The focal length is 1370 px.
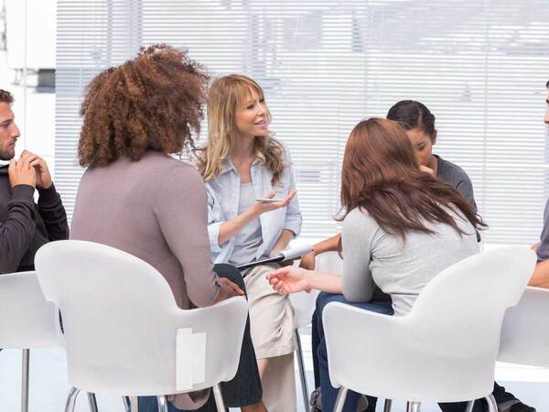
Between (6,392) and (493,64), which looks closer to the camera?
(6,392)

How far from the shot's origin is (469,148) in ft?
25.0

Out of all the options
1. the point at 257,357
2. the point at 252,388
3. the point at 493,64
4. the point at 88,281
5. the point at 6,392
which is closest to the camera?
the point at 88,281

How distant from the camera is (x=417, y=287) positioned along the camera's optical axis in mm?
3630

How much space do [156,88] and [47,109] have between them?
4807 mm

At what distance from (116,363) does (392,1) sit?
4.67m

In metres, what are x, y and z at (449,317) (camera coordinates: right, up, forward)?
(0.43, -0.27, 3.35)

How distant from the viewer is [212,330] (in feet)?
11.2

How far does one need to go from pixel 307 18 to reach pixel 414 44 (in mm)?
622

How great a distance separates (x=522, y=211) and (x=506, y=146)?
38cm

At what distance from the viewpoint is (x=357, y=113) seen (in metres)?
7.72

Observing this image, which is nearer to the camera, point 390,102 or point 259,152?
point 259,152

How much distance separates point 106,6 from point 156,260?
477cm

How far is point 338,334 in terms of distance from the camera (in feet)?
11.8

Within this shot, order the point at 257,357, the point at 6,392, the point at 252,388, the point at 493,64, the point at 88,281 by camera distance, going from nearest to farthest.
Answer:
1. the point at 88,281
2. the point at 252,388
3. the point at 257,357
4. the point at 6,392
5. the point at 493,64

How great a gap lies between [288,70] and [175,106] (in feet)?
14.1

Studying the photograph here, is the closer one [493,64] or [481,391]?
[481,391]

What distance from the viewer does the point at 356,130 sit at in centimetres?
393

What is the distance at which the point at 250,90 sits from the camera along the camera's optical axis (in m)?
5.20

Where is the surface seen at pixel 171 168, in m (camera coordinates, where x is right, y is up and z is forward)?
(-0.25, 0.09, 3.33)

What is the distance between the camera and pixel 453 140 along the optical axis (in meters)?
7.62

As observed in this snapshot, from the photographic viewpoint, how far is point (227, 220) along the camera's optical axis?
5.02m

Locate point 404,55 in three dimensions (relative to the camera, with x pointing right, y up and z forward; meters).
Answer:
(0.73, 0.84, 7.61)
